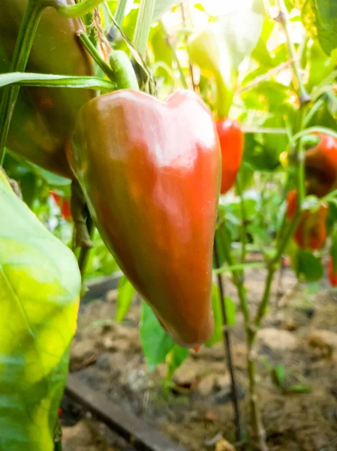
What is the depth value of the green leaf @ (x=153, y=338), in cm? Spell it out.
fifty centimetres
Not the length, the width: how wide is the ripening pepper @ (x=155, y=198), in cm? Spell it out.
six centimetres
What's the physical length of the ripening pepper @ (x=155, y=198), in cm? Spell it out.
twelve centimetres
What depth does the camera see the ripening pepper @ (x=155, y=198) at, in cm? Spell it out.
twenty-eight centimetres
